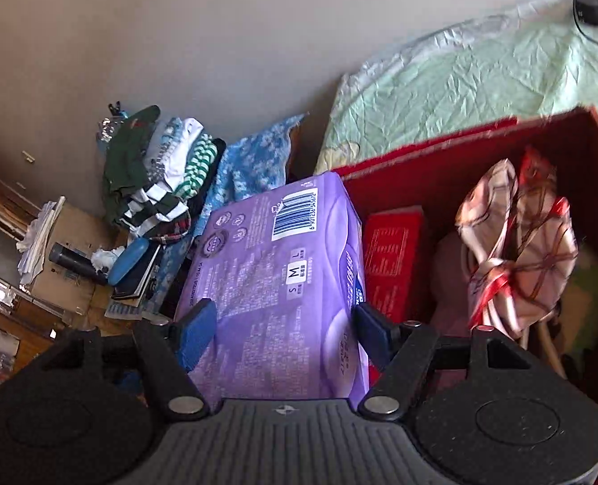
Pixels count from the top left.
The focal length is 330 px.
1. Locate the blue patterned cloth with one point.
250,164
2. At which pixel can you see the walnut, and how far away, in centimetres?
The camera can't see the walnut from here.
3. Point to a flat red carton.
393,258
